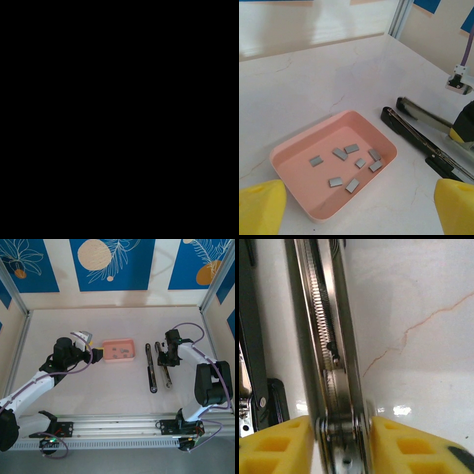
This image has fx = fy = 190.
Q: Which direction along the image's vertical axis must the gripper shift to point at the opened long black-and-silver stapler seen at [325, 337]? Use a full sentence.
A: Per the wrist feed, pointing the jaws at the opened long black-and-silver stapler seen at [325, 337] needs a move up.
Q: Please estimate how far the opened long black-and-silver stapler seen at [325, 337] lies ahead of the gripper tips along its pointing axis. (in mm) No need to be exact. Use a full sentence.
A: Depth-wise, along the approach, the opened long black-and-silver stapler seen at [325, 337] lies in front of the fingers by 13 millimeters.
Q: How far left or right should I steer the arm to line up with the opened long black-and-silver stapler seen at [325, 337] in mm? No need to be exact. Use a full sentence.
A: The horizontal offset in the image from the tool tip to the opened long black-and-silver stapler seen at [325, 337] is 8 millimeters to the left.
